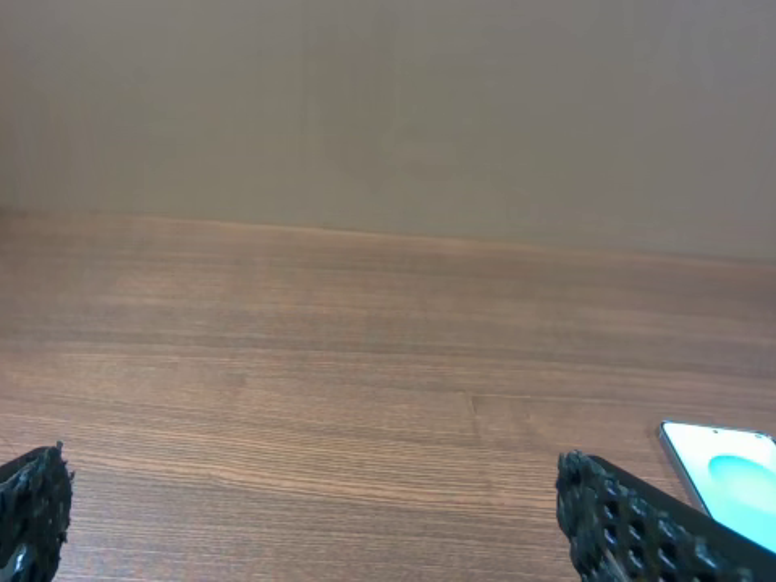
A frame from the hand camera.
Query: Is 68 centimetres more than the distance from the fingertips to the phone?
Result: Yep.
